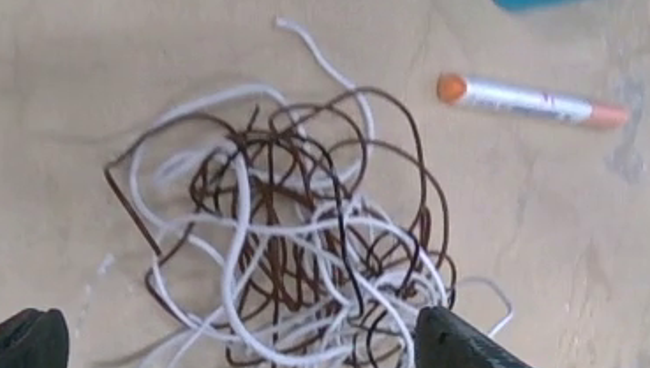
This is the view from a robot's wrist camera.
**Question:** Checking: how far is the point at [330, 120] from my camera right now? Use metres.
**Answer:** 0.311 metres.

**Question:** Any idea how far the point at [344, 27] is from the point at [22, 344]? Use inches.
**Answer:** 8.8 inches.

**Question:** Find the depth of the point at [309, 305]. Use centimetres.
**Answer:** 30.5 centimetres.

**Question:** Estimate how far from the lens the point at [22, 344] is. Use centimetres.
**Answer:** 11.7 centimetres.

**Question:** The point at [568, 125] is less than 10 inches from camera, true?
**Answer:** No.

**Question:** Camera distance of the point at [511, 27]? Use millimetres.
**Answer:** 368 millimetres.

